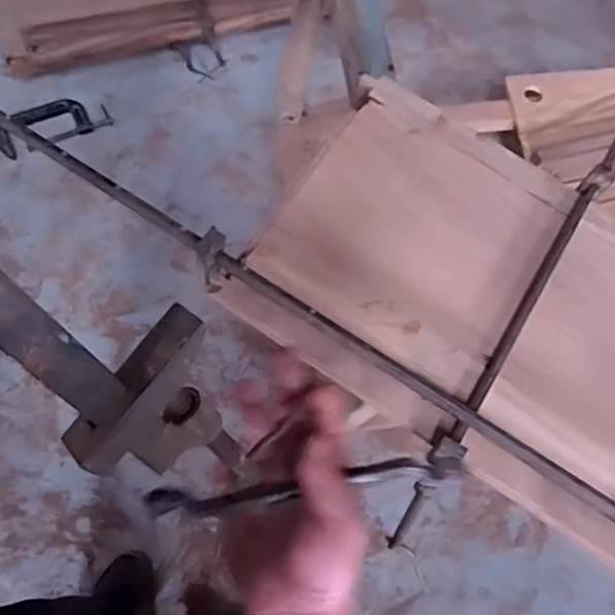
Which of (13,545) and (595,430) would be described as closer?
(595,430)

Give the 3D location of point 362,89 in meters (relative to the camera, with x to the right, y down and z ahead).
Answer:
(0.061, -0.261, 0.757)

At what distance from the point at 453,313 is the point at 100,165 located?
1100 millimetres

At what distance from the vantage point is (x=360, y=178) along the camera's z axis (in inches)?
28.28

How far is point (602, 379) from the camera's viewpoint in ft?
2.179

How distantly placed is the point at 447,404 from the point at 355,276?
0.564 feet

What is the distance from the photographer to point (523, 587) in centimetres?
123.9

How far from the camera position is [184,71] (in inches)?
60.93

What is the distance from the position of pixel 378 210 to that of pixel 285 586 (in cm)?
46.7

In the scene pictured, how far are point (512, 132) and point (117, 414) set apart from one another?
1381 millimetres

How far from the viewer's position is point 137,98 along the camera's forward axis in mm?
1527

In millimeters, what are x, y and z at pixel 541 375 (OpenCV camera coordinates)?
(236, 72, 647)

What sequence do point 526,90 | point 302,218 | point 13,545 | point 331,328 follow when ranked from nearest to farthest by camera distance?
point 331,328, point 302,218, point 13,545, point 526,90

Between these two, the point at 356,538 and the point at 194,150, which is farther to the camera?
the point at 194,150

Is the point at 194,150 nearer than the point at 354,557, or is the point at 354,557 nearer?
the point at 354,557

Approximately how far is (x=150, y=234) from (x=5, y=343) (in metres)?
1.338

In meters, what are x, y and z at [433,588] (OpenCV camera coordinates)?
(0.253, 0.583, 1.250)

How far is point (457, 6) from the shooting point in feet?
5.904

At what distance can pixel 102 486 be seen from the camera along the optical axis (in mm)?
1254

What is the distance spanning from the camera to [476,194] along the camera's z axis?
0.730m

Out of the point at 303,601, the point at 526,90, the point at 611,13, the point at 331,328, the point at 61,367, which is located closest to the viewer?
the point at 61,367

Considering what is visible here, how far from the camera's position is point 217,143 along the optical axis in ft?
5.112

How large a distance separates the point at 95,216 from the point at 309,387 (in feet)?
4.125
